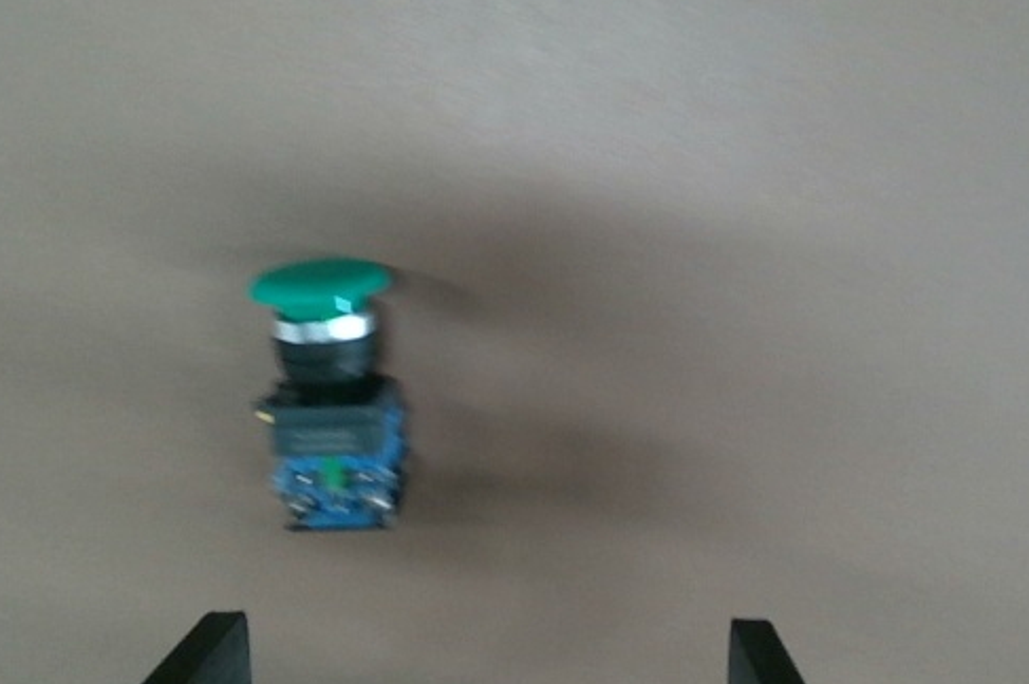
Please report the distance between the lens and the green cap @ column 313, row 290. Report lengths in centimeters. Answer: around 22.3 centimeters
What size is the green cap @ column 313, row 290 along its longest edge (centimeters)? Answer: around 3.8 centimeters
